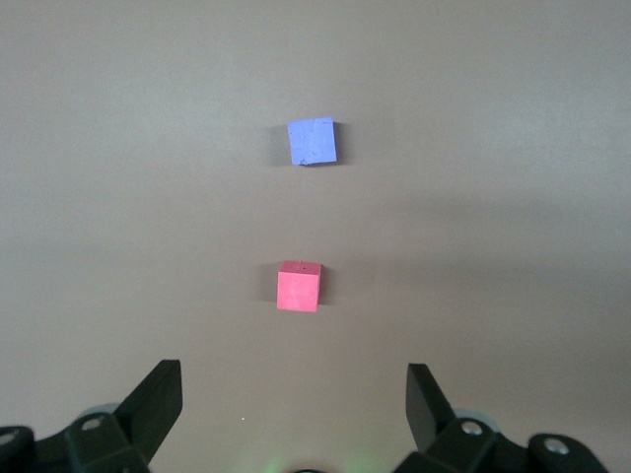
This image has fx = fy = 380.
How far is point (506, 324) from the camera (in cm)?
61.9
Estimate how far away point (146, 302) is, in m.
0.647
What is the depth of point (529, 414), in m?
0.651
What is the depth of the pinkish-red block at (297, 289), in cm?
60.2
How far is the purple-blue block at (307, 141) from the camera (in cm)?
52.1
